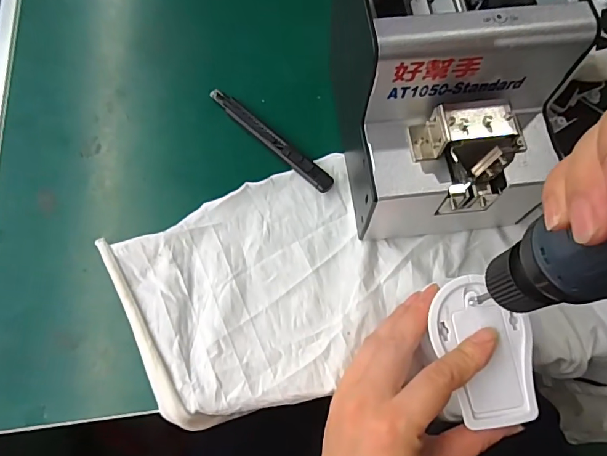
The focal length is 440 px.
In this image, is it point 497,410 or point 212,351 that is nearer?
point 497,410

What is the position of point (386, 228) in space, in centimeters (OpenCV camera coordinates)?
(6.6, 0.0, 34.8)

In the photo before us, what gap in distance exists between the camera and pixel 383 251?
345mm

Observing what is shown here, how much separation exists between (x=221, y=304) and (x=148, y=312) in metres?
0.053

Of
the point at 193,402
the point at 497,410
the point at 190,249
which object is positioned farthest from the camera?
the point at 190,249

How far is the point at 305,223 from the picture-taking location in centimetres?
35.5

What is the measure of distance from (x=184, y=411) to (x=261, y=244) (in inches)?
5.14

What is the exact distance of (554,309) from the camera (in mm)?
324

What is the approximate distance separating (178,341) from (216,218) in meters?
0.098

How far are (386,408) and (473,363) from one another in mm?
57

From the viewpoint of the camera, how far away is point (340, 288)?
0.335 meters

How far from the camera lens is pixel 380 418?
246mm

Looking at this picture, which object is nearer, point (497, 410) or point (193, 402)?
point (497, 410)

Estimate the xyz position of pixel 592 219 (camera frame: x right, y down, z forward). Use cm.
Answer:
(9.0, -0.3, 13.8)

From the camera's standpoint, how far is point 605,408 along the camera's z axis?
707 millimetres

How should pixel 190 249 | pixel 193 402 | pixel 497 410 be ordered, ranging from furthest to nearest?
pixel 190 249
pixel 193 402
pixel 497 410

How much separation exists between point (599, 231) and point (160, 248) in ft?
0.941

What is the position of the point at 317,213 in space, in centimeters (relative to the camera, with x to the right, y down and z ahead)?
(1.1, -1.2, 35.9)

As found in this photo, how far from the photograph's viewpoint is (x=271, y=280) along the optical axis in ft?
1.104

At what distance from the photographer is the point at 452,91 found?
0.272 metres

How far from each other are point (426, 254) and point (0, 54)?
0.429 metres

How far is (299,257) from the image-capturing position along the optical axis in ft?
1.133

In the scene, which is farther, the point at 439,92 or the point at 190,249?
the point at 190,249
